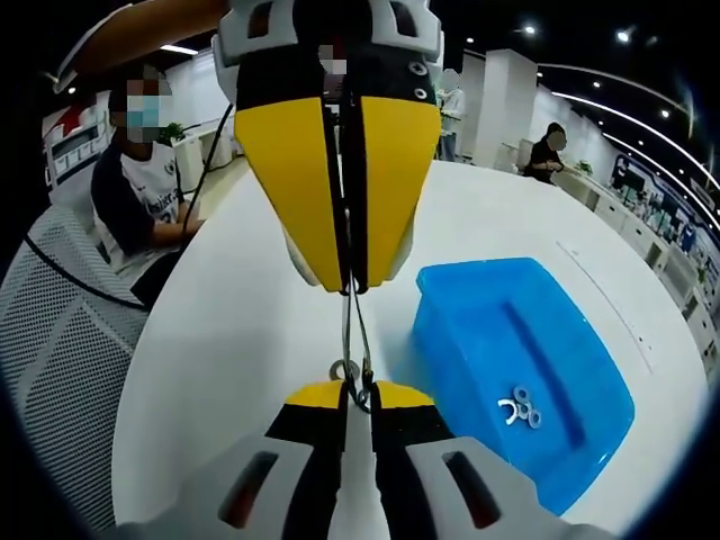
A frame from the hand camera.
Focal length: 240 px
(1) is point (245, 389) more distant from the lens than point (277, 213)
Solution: yep
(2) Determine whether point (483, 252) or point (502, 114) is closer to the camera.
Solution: point (483, 252)
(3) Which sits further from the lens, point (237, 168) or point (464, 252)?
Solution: point (237, 168)
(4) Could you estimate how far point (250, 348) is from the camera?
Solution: approx. 15.3 centimetres
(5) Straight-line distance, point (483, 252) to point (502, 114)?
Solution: approx. 421.2 centimetres
